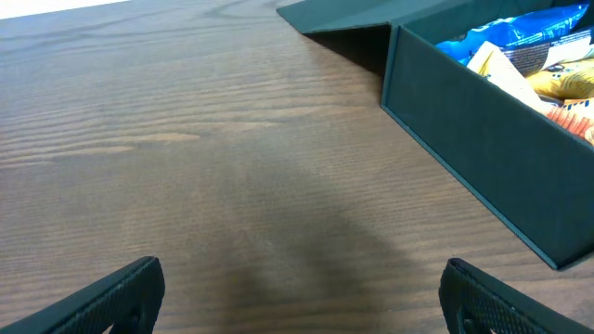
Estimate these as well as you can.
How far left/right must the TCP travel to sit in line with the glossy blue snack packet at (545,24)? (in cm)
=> 22.7 cm to the right
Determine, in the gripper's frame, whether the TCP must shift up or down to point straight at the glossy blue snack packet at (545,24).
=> up
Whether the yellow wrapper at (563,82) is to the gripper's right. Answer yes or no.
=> yes
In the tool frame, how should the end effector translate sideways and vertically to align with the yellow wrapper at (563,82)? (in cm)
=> 22.2 cm to the right, then 2.7 cm up
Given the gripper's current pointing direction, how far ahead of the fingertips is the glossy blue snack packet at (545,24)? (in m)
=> 0.235 m
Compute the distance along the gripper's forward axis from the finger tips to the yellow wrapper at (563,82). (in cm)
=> 18.6 cm
